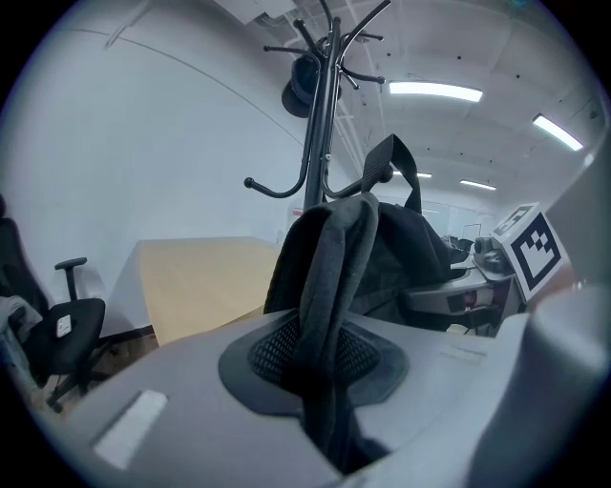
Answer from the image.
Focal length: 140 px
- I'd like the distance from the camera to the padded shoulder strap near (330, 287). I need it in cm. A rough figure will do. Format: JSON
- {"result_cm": 9}
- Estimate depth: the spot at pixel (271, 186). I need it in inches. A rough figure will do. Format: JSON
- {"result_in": 62}
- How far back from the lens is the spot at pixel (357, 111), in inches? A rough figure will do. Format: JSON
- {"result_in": 92}
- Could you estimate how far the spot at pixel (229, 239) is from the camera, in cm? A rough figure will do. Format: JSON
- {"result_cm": 113}
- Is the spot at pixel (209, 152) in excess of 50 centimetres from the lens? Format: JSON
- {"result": true}
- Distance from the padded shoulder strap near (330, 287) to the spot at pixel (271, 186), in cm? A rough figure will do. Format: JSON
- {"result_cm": 169}
